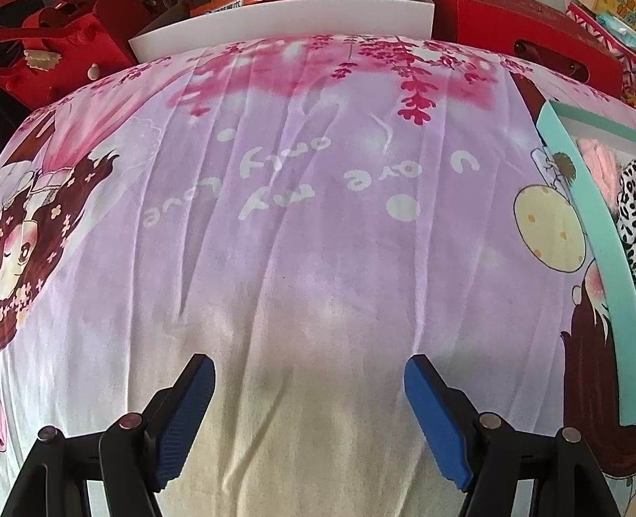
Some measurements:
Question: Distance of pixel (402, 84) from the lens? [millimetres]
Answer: 222 millimeters

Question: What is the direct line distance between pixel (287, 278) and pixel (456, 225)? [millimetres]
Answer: 94 millimeters

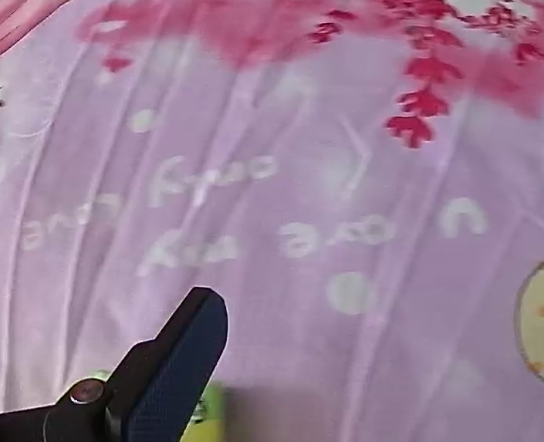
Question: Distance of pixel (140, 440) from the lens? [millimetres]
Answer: 78 millimeters

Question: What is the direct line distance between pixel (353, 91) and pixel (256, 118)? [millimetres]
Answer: 52 millimeters

